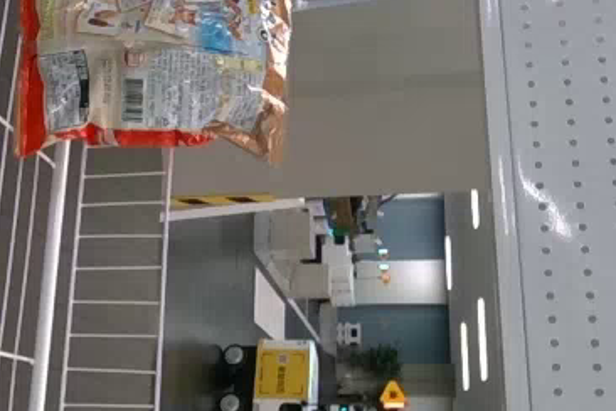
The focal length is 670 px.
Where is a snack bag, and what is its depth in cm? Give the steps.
Location: (138, 54)
Endpoints: (22, 50), (286, 57)
Span in pixels = √((286 − 22)² + (57 − 50)²) = 264 px
Physical span ≈ 20.0 cm
Depth = focal length × physical span / span in pixels = 670 × 20.0 / 264 = 50.8 cm
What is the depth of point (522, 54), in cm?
49.6
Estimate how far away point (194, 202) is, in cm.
246.8
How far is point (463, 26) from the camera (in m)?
1.601
